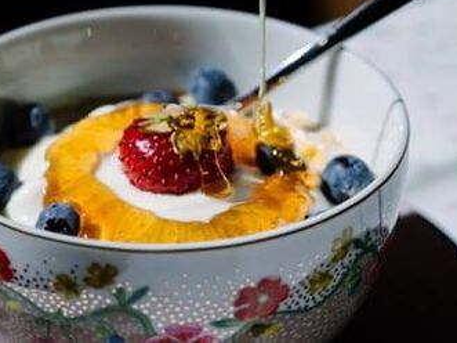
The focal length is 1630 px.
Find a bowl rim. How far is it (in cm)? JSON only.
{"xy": [134, 245], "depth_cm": 38.1}
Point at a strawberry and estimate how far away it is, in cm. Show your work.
Location: (178, 152)
Endpoints: (119, 152), (229, 152)
Span in the image = 229 - 119 = 110 px
Actual span ≈ 2.9 cm
Depth = focal length · actual span / span in the image = 1630 · 2.9 / 110 = 43.0 cm
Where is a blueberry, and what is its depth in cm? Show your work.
Location: (344, 177)
Endpoints: (323, 192), (365, 163)
Span in the image = √((365 - 323)² + (192 - 163)²) = 51 px
Actual span ≈ 1.4 cm
Depth = focal length · actual span / span in the image = 1630 · 1.4 / 51 = 44.7 cm
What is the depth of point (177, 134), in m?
0.434
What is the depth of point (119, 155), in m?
0.442
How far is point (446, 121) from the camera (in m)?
0.567
